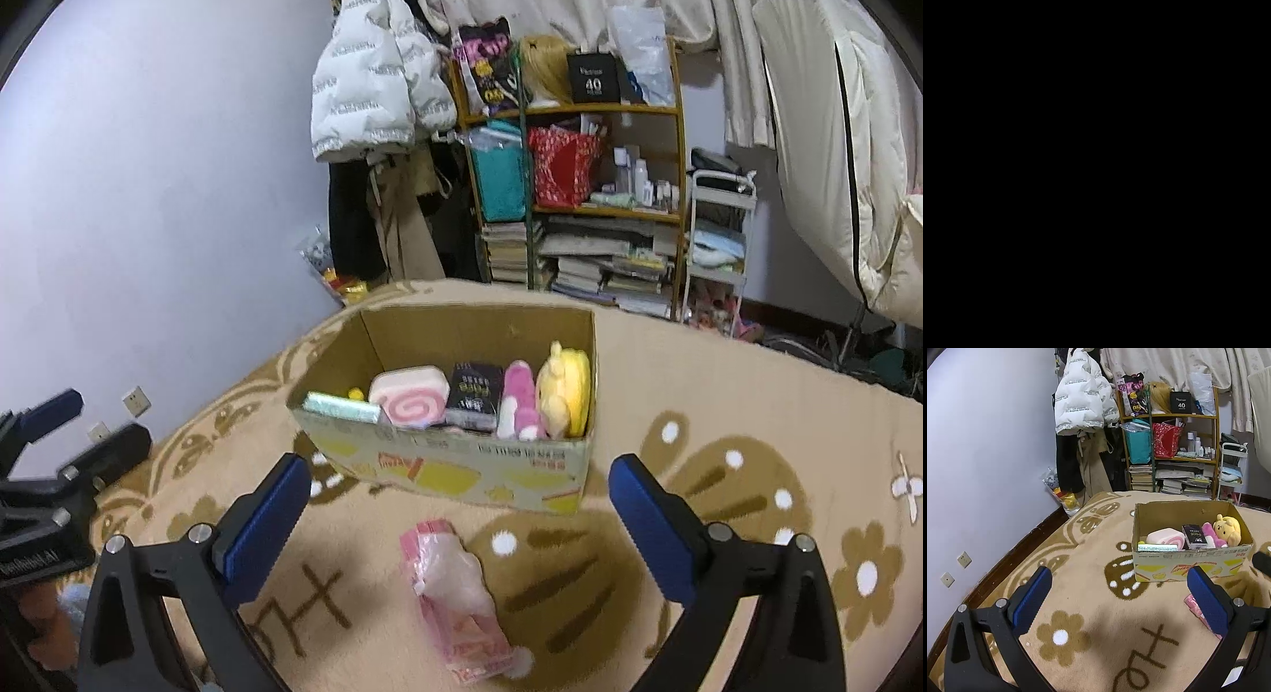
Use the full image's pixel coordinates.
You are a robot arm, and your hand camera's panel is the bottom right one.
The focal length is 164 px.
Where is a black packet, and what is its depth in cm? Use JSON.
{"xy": [1194, 537], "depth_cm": 33.7}
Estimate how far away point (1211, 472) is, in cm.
104.8
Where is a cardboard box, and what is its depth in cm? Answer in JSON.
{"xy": [1171, 568], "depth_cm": 28.9}
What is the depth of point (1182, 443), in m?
1.095
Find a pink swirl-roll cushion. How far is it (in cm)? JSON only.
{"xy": [1165, 537], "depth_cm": 33.7}
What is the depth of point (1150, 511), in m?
0.382
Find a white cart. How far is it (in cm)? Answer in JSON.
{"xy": [1232, 467], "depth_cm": 97.0}
